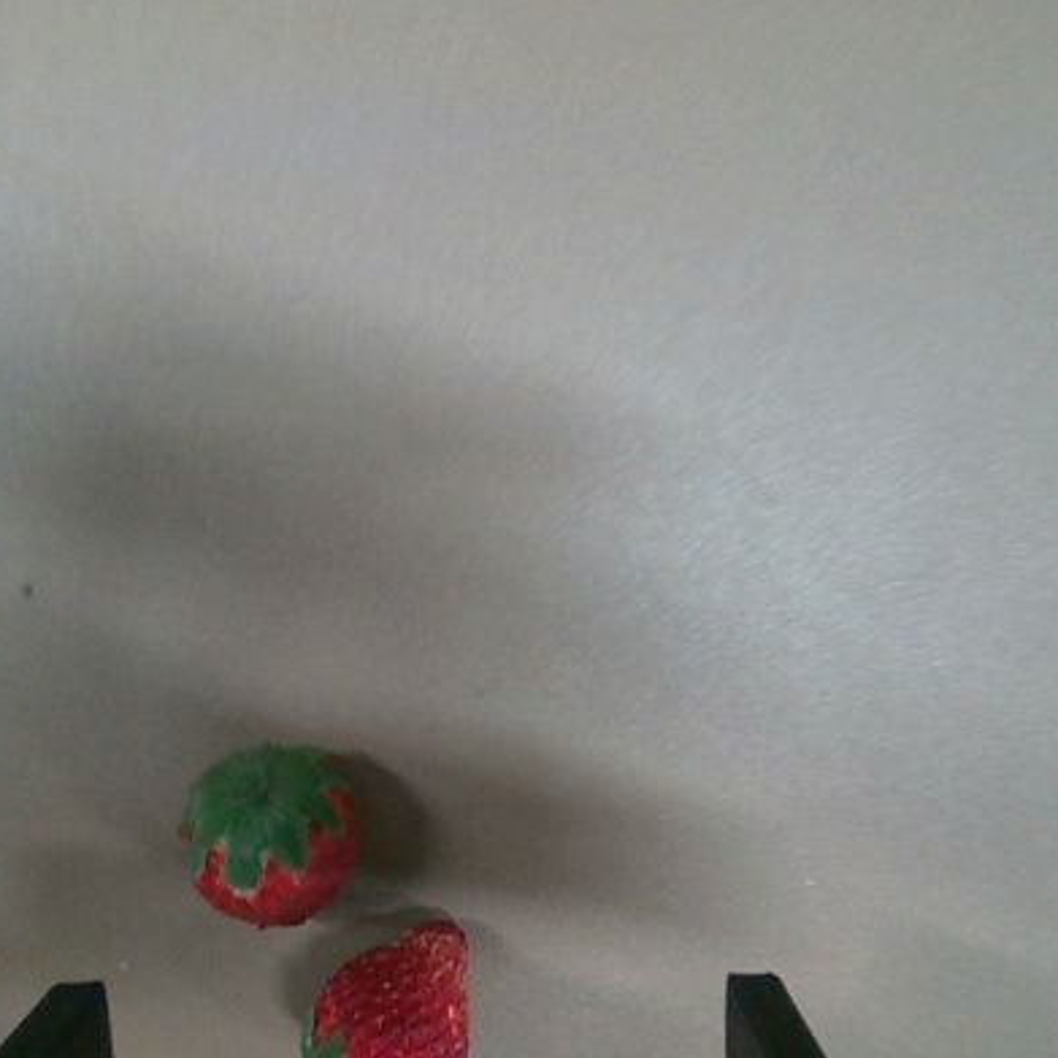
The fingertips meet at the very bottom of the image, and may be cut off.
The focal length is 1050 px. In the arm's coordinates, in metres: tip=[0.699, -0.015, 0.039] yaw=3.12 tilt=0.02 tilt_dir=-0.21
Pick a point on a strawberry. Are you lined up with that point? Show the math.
Strawberry: at (385, 1032)
Spot straight below the gripper: (437, 919)
Error right in the picture ≈ -0.009 m
Error up in the picture ≈ -0.013 m
Picture right, in the arm's axes = (cos(yaw), sin(yaw)) = (cos(3.12), sin(3.12)) = (-1.000, 0.022)
Picture up, in the arm's axes = (-sin(yaw), cos(yaw)) = (-0.022, -1.000)
Move = error right · picture right + error up · picture up = -0.009 · (-1.000, 0.022) + (-0.013) · (-0.022, -1.000) = (0.009, 0.013) m
Target = tip + move = (0.699, -0.015) + (0.009, 0.013) = (0.708, -0.002) m
Distance to move = √(0.009² + 0.013²) = 0.016 m
Lined up (within 0.02 m)? 0.016 < 0.02, so yes
